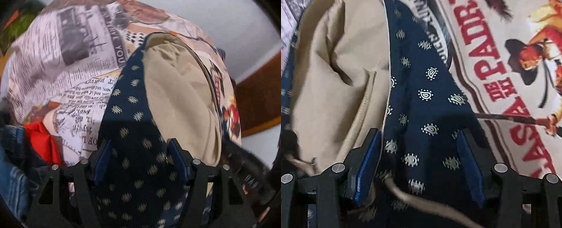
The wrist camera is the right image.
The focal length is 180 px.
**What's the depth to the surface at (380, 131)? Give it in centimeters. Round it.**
11

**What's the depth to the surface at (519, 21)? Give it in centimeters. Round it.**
18

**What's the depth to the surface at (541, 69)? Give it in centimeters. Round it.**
18

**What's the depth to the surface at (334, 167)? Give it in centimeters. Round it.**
8

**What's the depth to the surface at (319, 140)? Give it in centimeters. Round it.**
12

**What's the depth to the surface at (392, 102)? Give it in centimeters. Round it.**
12

